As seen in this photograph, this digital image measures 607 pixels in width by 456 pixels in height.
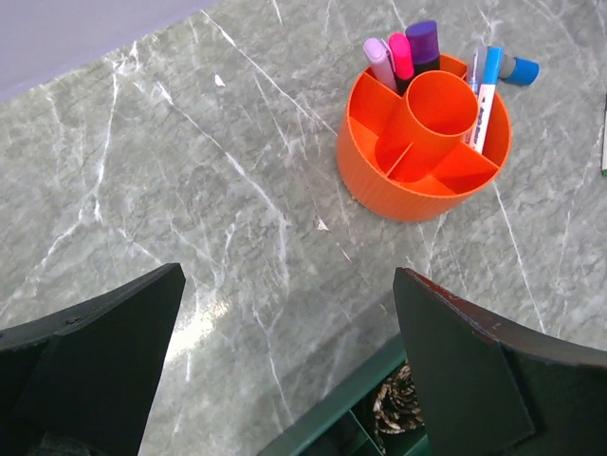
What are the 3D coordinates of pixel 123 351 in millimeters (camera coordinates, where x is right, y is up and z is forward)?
(-49, -33, 101)

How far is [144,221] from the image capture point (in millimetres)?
367

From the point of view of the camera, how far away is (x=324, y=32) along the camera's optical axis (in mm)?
444

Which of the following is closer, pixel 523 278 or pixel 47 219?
pixel 47 219

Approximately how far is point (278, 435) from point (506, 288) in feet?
0.93

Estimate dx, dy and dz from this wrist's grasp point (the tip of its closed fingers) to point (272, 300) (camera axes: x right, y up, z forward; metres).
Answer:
(-0.023, -0.051, 0.217)

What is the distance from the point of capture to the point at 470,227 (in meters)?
0.41

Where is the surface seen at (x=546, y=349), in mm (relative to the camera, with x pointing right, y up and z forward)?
(47, -23, 70)

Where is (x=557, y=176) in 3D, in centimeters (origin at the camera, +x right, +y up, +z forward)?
(30.7, 6.5, 44.2)

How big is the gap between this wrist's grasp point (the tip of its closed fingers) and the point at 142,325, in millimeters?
57

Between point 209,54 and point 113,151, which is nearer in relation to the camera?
point 113,151

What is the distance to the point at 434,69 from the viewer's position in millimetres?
344

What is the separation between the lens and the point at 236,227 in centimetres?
37.8

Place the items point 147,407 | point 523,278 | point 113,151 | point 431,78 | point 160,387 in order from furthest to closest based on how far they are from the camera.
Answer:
point 523,278 > point 113,151 > point 160,387 > point 431,78 > point 147,407

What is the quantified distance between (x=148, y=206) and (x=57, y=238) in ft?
0.29

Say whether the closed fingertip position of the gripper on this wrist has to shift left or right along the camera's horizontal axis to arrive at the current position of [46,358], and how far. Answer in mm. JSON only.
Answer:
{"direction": "left", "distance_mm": 43}

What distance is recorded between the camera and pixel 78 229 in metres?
0.36

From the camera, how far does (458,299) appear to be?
0.11 meters

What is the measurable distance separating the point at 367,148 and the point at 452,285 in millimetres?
171

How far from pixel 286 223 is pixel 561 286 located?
0.31 meters

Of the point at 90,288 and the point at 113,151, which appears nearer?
the point at 90,288

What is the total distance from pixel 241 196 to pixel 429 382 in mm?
306

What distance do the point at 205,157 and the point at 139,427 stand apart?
314 millimetres

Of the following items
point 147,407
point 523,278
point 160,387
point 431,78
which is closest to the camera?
point 147,407

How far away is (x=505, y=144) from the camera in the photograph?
0.33 meters

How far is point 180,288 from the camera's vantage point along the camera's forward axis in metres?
0.15

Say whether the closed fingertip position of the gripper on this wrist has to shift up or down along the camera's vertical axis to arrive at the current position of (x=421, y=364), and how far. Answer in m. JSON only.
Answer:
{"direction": "down", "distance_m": 0.024}
